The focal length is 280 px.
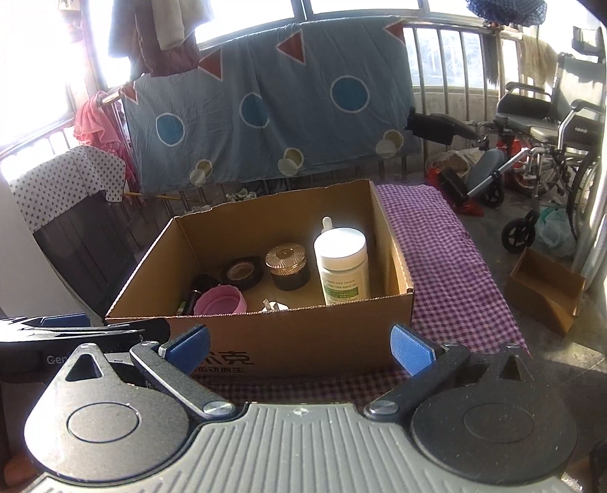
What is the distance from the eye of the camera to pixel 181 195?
1670 mm

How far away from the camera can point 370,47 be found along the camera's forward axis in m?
1.081

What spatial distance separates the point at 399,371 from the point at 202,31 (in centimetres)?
180.7

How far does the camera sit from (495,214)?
1115 mm

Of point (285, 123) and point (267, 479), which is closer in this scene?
point (267, 479)

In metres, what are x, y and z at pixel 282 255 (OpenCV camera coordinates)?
(-0.025, -0.005, 0.364)

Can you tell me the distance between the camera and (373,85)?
120.0 centimetres

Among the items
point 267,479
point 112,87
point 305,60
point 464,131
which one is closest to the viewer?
point 267,479

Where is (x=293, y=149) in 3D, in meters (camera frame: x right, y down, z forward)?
(-0.045, -0.589, 1.445)

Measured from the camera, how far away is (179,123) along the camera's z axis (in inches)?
53.38

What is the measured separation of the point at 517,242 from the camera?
875 mm

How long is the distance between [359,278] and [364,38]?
1.375m

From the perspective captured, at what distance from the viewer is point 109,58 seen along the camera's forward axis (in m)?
0.638

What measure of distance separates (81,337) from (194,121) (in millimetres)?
1558

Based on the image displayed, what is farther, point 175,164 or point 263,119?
point 175,164

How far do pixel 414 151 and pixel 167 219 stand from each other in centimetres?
156.7

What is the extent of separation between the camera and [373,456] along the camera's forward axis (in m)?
0.042

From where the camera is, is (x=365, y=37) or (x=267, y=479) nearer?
(x=267, y=479)

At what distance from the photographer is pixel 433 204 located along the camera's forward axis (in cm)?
45.5

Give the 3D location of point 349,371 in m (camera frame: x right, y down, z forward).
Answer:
(0.047, 0.109, 0.258)

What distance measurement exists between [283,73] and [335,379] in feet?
4.610

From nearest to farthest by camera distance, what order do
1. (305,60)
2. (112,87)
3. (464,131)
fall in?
1. (464,131)
2. (305,60)
3. (112,87)

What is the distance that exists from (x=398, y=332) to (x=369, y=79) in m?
1.448
